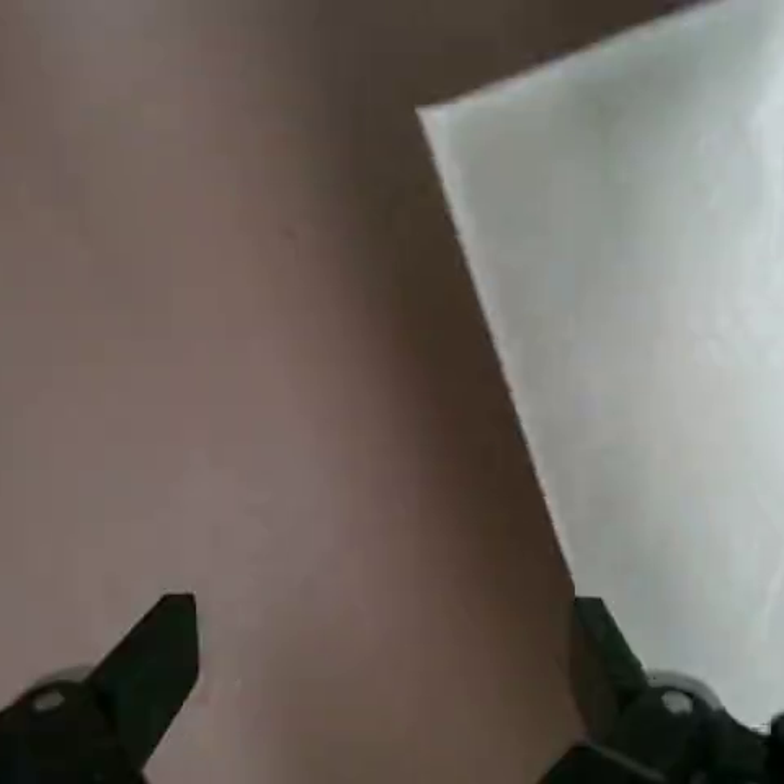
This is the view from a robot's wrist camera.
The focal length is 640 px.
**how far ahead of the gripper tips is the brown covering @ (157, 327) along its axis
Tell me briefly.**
259 millimetres ahead.

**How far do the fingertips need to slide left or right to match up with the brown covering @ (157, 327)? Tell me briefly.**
166 millimetres left.

